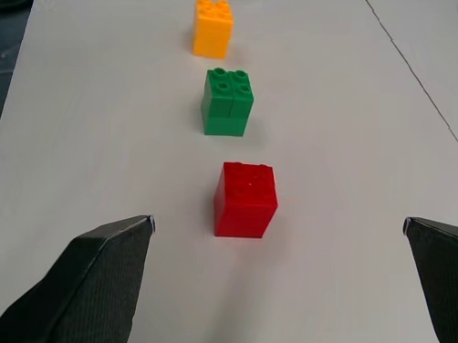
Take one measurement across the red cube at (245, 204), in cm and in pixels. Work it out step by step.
Physical size ≈ 4.5 cm
Opposite edges: (244, 236), (248, 164)
Size in pixels = √((248 − 244)² + (236 − 164)²) = 72 px
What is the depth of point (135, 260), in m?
0.09
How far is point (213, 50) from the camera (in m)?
0.32
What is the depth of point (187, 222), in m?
0.23
